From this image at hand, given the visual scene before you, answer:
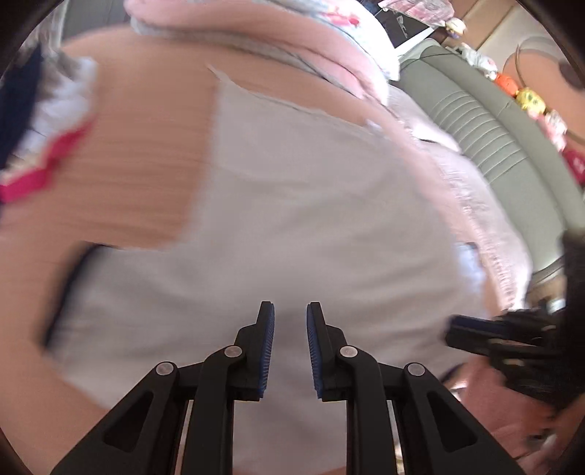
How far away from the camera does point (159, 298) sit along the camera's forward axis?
0.441 ft

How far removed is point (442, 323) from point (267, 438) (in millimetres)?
248

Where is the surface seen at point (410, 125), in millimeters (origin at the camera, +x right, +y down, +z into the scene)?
(478, -490, 700)

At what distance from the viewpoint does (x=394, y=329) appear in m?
0.200

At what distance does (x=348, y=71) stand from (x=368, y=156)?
0.443m

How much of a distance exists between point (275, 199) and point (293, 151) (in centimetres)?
9.7

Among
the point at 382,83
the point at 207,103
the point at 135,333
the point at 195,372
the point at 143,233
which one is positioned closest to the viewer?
the point at 195,372

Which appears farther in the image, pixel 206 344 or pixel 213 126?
pixel 213 126

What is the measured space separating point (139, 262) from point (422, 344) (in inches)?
11.18

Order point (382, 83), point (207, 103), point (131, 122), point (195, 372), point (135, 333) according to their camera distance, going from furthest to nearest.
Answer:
point (382, 83) → point (207, 103) → point (131, 122) → point (135, 333) → point (195, 372)

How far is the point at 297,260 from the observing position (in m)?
0.195

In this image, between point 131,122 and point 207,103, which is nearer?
point 131,122

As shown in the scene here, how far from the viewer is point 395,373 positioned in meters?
0.067

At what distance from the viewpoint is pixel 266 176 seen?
232 mm

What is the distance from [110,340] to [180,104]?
299 mm

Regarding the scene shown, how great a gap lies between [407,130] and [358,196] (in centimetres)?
65.6

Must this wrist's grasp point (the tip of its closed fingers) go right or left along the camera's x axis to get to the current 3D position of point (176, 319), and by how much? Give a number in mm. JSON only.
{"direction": "left", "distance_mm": 75}

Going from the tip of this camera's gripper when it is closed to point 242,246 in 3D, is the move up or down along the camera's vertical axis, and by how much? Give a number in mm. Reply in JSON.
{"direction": "up", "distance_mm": 37}

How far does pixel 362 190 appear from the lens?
29.5 cm

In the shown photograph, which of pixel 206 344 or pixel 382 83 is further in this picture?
pixel 382 83

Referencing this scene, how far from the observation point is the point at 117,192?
0.500 feet

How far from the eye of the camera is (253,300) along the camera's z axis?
16.3 centimetres

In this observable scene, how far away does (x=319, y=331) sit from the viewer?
91 millimetres

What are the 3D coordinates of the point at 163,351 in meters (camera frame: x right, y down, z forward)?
(-0.081, 0.066, 0.119)

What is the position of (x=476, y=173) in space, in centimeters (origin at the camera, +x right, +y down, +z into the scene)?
(80.9, -32.8, 68.4)

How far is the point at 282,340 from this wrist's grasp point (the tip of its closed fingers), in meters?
0.041

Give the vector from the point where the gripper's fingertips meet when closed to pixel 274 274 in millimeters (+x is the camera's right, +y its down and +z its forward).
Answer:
(-12, -15, 50)
